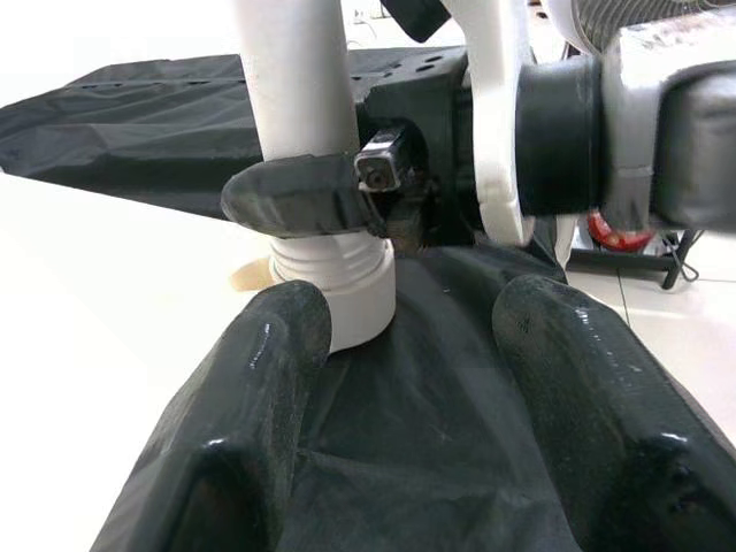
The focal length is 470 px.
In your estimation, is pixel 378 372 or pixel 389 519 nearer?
pixel 389 519

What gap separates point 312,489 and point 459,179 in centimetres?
10.7

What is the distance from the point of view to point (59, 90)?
52.9 centimetres

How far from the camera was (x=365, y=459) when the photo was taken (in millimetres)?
157

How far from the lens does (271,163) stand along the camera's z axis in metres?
0.159

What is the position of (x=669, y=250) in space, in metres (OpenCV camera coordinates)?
(0.656, -0.057, 1.040)

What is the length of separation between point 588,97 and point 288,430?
9.8cm

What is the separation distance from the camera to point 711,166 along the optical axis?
0.099 meters

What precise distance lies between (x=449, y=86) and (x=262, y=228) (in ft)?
0.275

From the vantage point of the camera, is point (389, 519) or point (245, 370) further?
point (389, 519)

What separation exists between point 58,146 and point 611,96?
39.0 cm

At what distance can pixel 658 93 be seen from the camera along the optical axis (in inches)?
3.86

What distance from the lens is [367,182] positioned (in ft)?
0.409

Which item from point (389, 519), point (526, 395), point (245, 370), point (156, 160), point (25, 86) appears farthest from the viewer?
point (25, 86)

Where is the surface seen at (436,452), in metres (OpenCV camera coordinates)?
(0.020, 0.059, 0.155)

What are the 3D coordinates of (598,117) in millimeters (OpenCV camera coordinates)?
(52, -37, 108)

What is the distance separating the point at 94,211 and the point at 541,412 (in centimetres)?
27.5

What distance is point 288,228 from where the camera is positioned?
0.161m

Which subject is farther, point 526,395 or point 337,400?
point 337,400

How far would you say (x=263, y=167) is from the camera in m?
0.159

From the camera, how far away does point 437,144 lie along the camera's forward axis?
12.1 cm

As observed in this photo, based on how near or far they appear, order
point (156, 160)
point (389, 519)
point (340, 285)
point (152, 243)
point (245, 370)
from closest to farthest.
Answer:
1. point (245, 370)
2. point (389, 519)
3. point (340, 285)
4. point (152, 243)
5. point (156, 160)

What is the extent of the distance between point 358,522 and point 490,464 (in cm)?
4.5
